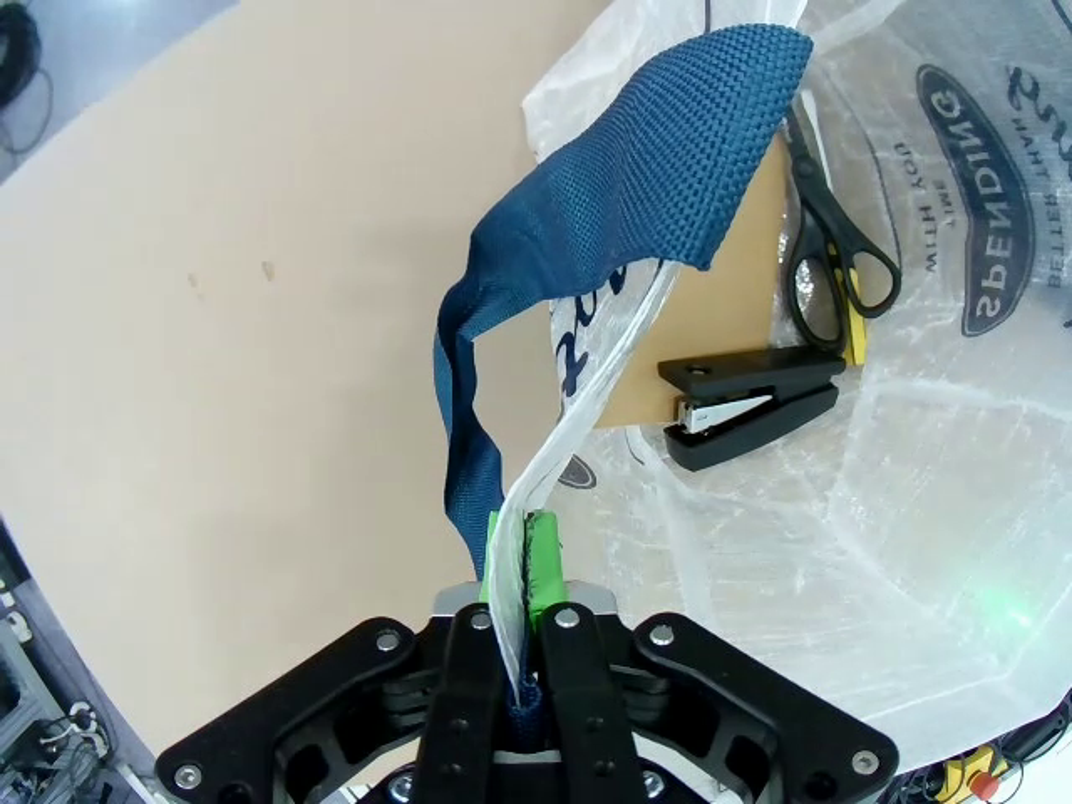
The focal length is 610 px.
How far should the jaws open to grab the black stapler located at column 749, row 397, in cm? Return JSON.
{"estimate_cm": 5.3}

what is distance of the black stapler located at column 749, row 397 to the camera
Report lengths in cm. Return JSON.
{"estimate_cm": 31.9}

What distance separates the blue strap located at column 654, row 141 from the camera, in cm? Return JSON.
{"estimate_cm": 10.6}

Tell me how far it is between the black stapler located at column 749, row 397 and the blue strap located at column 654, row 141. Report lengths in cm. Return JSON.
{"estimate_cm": 23.8}

